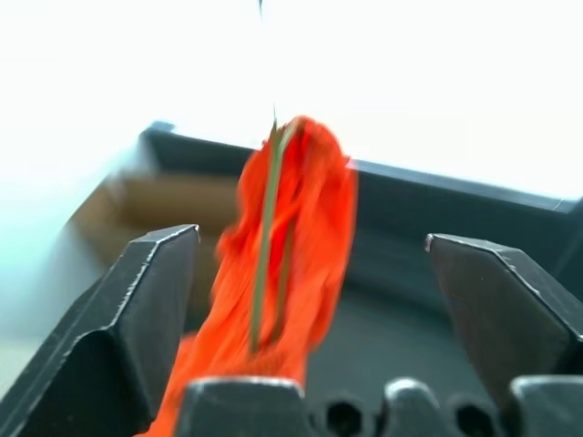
How far away does the point at (179, 231) sit from the point where this was shot, in centimeters?
=> roughly 9 centimeters
From this vantage point, how far off is the point at (159, 381), in centimeters?
=> roughly 7 centimeters
What's the camera's distance to the point at (179, 309), in centimeters?
=> roughly 8 centimeters
Would you say the point at (90, 205) or the point at (134, 255) is farther from the camera?
=> the point at (90, 205)
Is the point at (123, 371) less than 4 centimeters away from where the picture was taken?
=> no
